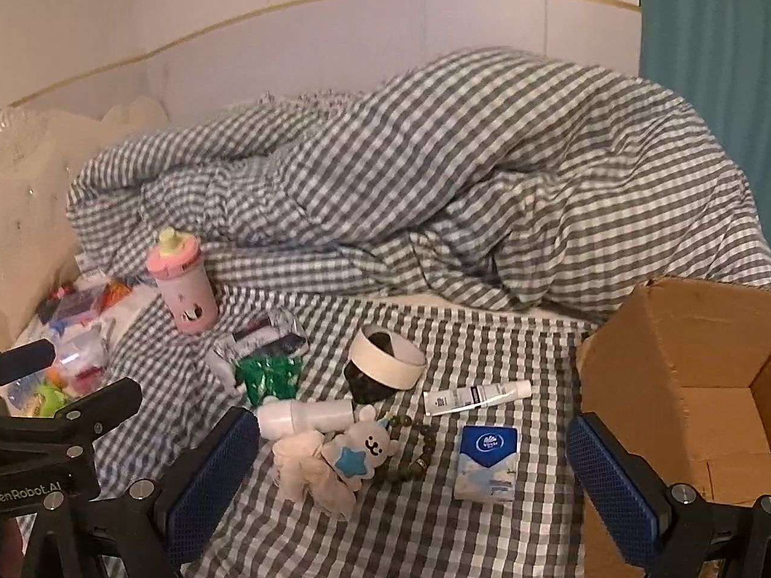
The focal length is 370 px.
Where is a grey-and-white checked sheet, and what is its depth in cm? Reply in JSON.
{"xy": [496, 179], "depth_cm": 41.4}
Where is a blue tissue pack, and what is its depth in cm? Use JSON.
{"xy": [489, 450], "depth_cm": 31.2}
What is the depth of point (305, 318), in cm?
50.5
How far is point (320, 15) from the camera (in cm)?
98.5
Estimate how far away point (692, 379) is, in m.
0.341
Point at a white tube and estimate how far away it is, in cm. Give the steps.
Location: (449, 401)
Edge pixels: (424, 404), (532, 391)
Span in pixels = sqrt((532 - 424)**2 + (404 - 391)**2) = 109 px
Physical span ~ 11.7 cm
Distance from the camera = focal length * physical span / span in pixels = 370 * 11.7 / 109 = 39.7 cm
